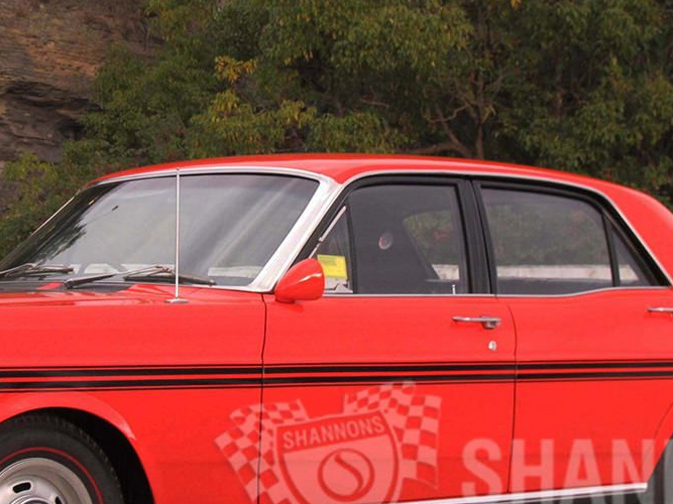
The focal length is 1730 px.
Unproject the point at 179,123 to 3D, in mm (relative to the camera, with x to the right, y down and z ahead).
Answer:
(-2125, -1738, 23256)

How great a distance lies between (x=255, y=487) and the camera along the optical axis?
6.23m

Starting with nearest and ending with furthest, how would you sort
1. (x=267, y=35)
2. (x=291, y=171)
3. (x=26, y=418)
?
1. (x=26, y=418)
2. (x=291, y=171)
3. (x=267, y=35)

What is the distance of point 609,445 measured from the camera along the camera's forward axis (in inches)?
289

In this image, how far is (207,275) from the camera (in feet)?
21.3

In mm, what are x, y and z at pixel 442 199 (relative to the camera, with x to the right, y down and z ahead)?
(430, -216, 7107)

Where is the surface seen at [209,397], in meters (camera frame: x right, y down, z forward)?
(-0.45, 0.52, 6.10)

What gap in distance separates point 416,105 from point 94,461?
16.1m

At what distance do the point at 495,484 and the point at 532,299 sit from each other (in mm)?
790

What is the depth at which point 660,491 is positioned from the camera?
7.62 m

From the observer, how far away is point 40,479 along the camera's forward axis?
5810 millimetres

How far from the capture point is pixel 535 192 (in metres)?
7.54

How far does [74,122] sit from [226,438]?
2132 centimetres

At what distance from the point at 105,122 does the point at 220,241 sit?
63.3ft

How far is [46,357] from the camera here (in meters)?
5.74

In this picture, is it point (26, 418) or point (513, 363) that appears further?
point (513, 363)

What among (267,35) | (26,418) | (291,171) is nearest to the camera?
(26,418)

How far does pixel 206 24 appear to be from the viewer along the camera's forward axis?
2424 cm

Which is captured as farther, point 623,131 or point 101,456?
point 623,131

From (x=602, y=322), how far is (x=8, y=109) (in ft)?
66.5

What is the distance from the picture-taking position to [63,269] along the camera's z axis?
6782 mm

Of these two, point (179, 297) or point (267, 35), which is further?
point (267, 35)

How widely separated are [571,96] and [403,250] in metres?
16.1
